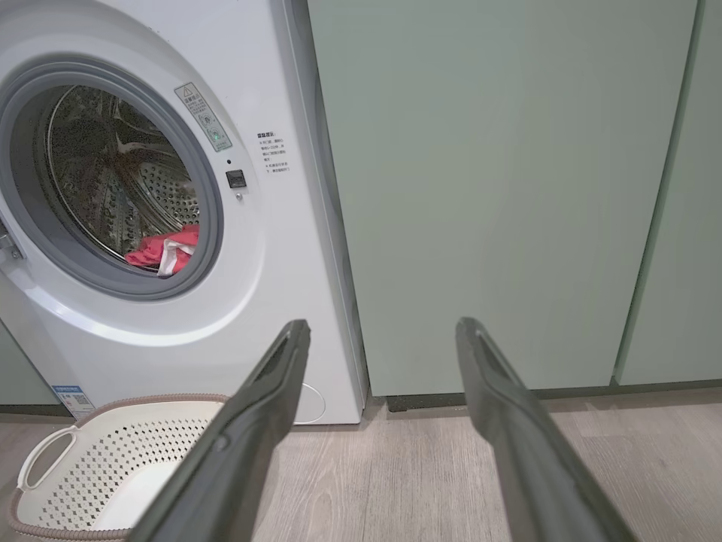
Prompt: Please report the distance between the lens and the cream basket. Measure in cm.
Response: 65.6

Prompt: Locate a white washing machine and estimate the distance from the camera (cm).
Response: (261,302), 59.9 centimeters

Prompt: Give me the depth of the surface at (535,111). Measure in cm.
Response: 45.6

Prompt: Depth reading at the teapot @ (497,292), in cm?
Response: teapot not visible

